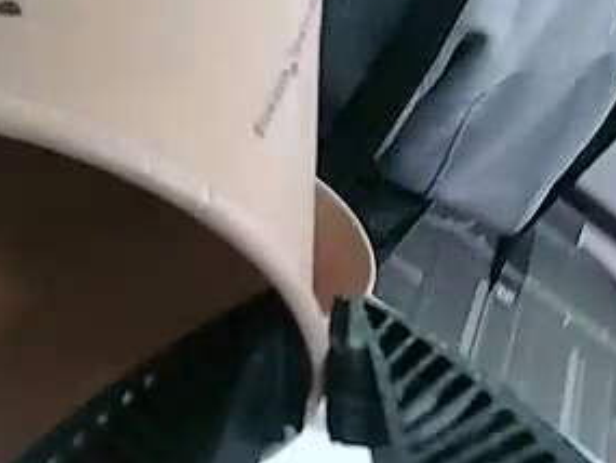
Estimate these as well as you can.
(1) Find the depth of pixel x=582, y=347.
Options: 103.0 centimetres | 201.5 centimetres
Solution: 201.5 centimetres
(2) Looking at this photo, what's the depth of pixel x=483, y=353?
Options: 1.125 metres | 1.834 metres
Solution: 1.834 metres
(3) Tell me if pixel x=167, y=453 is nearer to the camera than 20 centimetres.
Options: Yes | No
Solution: Yes
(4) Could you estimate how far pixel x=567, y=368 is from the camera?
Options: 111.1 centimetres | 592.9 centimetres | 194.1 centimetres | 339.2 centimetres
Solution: 194.1 centimetres
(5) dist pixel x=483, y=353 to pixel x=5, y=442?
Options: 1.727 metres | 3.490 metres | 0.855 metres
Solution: 1.727 metres
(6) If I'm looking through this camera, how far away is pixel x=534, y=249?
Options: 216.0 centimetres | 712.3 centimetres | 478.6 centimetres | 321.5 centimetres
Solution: 216.0 centimetres
